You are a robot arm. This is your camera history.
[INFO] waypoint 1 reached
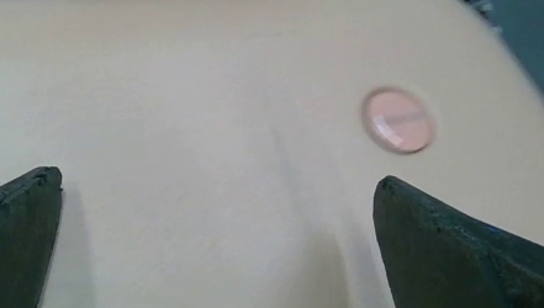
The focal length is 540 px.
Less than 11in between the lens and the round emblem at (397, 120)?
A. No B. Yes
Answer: B
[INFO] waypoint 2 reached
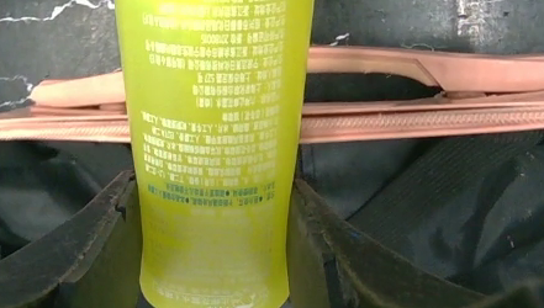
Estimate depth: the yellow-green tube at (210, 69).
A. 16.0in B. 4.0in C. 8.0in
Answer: B
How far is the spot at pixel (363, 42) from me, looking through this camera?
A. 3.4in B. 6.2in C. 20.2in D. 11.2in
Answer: D
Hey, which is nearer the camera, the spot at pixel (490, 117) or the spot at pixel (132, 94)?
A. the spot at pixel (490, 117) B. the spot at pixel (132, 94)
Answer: B
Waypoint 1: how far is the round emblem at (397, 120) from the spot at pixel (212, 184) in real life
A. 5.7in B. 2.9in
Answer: B
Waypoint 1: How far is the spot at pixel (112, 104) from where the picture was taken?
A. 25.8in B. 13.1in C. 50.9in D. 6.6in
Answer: D
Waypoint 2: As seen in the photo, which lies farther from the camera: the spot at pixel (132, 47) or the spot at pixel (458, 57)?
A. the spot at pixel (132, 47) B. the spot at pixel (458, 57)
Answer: B
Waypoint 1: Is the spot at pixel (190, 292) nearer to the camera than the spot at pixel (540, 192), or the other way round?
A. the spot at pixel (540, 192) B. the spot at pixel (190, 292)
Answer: B
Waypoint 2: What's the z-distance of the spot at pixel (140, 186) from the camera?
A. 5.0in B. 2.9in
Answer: A
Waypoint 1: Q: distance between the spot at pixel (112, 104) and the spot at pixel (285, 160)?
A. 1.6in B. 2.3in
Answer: B
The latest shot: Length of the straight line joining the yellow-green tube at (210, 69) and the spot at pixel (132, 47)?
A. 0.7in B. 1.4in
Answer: A
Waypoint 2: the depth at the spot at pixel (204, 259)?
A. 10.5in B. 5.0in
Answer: B
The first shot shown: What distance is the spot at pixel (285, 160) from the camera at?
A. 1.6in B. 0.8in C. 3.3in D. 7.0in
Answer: D
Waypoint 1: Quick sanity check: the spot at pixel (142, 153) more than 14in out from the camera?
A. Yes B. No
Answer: B
